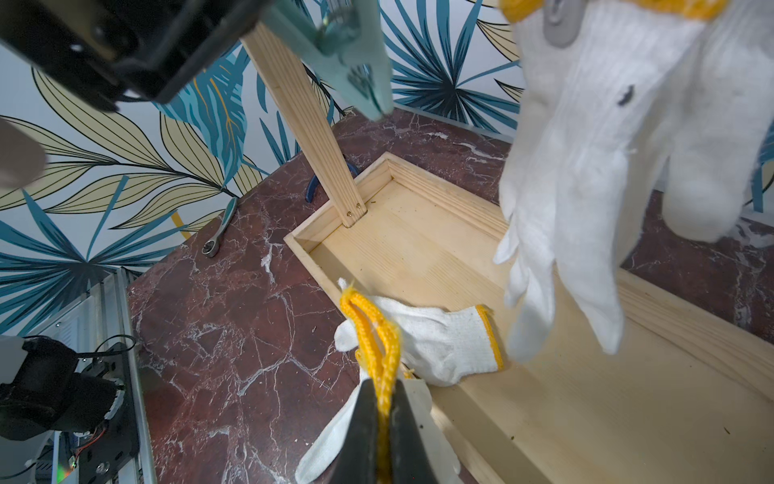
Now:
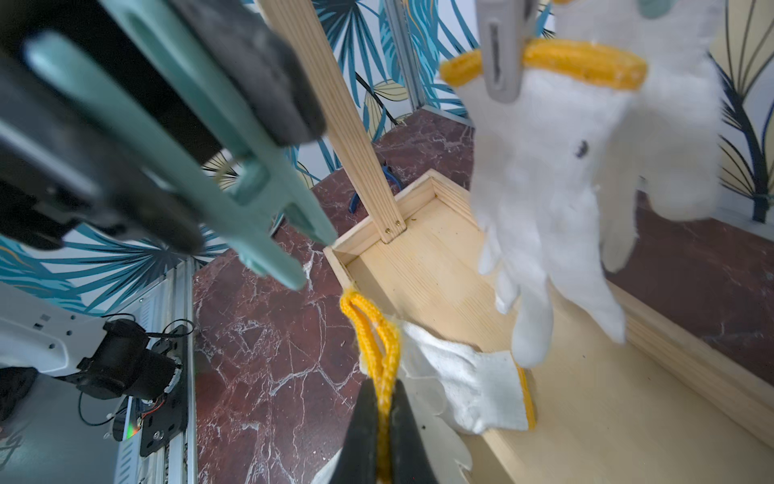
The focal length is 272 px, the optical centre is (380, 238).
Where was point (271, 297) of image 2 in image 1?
[227, 296]
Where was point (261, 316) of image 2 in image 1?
[218, 318]
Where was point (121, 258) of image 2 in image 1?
[27, 276]
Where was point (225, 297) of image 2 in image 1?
[171, 305]
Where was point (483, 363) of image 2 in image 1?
[452, 321]
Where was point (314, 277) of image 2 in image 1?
[275, 269]
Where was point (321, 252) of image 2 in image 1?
[280, 243]
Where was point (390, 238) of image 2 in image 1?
[352, 222]
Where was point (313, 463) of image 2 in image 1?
[295, 451]
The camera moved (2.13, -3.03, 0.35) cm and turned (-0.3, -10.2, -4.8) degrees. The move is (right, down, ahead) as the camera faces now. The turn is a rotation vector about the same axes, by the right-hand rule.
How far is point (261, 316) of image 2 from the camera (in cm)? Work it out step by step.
In image 1: (218, 318)
Lens distortion: small
Corrected for the turn = (218, 318) rotated by (0.3, 10.2, 4.8) degrees = (273, 299)
Disparity in y = 299 − 316 = -17 px
Pixels from centre = 299 − 238 = 61 px
Depth = (focal length × move down − pixels from centre × move ahead) ÷ disparity = (272 × (-3.03) − 61 × 0.35) ÷ (-17) = (-824.16 − 21.35) ÷ (-17) = -845.51 ÷ (-17) = 49.7 cm
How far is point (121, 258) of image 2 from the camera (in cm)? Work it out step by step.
In image 1: (27, 276)
Lens distortion: small
Corrected for the turn = (27, 276) rotated by (0.3, 10.2, 4.8) degrees = (132, 245)
Disparity in y = 245 − 258 = -13 px
Pixels from centre = 245 − 238 = 7 px
Depth = (focal length × move down − pixels from centre × move ahead) ÷ disparity = (272 × (-3.03) − 7 × 0.35) ÷ (-13) = (-824.16 − 2.45) ÷ (-13) = -826.61 ÷ (-13) = 63.6 cm
